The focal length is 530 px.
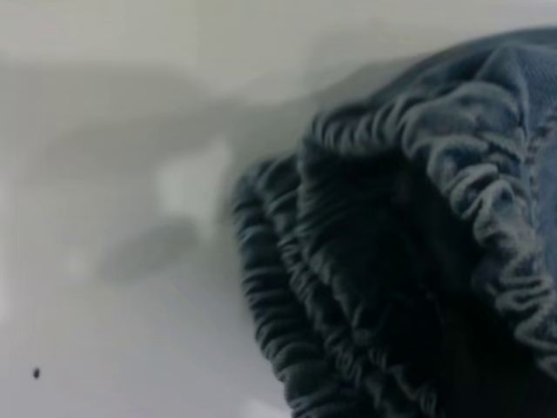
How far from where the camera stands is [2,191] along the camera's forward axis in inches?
5.96
